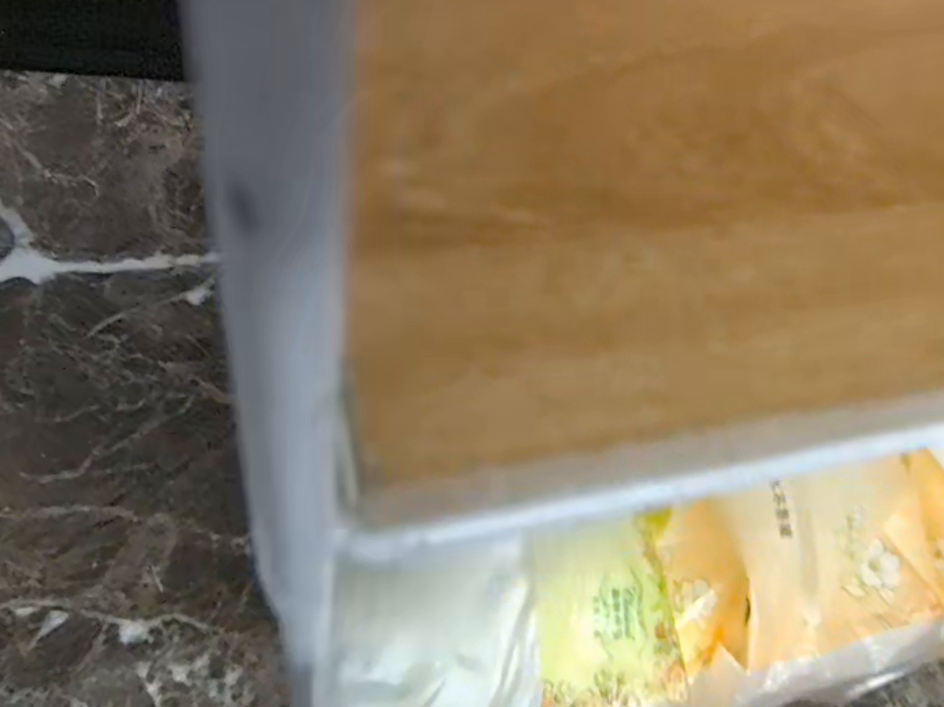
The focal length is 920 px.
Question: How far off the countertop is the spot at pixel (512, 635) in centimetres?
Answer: It's 7.6 centimetres up.

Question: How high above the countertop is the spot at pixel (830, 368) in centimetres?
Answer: Its height is 24.6 centimetres.

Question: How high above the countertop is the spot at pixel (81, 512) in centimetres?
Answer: It's 0.0 centimetres up.

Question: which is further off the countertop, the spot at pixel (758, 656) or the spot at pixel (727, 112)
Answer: It's the spot at pixel (727, 112).

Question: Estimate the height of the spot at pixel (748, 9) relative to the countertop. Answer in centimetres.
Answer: Its height is 24.6 centimetres.

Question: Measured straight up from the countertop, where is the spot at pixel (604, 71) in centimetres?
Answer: It's 24.5 centimetres up.

